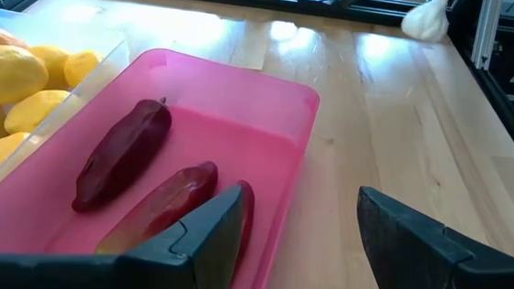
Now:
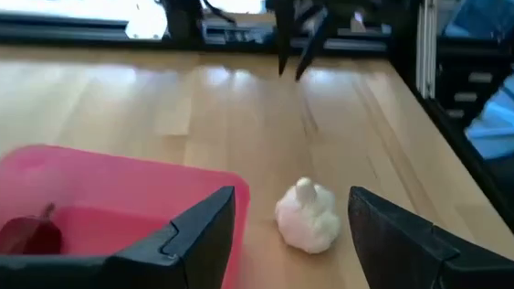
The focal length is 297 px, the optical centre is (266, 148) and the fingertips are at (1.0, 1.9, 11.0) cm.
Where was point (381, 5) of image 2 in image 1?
out of view
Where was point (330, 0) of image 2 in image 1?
out of view
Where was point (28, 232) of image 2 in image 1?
[154, 109]
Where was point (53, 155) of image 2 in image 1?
[171, 57]
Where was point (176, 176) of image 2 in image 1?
[260, 85]
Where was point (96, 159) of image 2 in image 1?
[205, 64]
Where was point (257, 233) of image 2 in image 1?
[317, 146]
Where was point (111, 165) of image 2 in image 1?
[215, 71]
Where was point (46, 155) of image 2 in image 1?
[168, 57]
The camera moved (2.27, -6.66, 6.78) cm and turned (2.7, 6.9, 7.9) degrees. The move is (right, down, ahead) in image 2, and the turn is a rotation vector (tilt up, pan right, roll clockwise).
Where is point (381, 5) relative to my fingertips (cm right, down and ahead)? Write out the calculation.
In image 1: out of view, so can't triangulate
Estimated depth ≈ 26.3 cm
Right of the camera = (x - centre x) × depth / focal length = (381 - 266) × 26.3 / 297 = 10.2 cm
Down from the camera = (y - centre y) × depth / focal length = (5 - 148) × 26.3 / 297 = -12.7 cm
From the fingertips = (right, down, depth) - fingertips = (10.2, -12.7, 26.3) - (1.0, 1.9, 11.0) = (9.2, -14.6, 15.3) cm
Between the fingers? no
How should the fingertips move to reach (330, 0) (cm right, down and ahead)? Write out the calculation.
In image 1: out of view, so can't triangulate
Estimated depth ≈ 26.9 cm
Right of the camera = (x - centre x) × depth / focal length = (330 - 266) × 26.9 / 297 = 5.8 cm
Down from the camera = (y - centre y) × depth / focal length = (0 - 148) × 26.9 / 297 = -13.4 cm
From the fingertips = (right, down, depth) - fingertips = (5.8, -13.4, 26.9) - (1.0, 1.9, 11.0) = (4.8, -15.3, 15.9) cm
Between the fingers? no
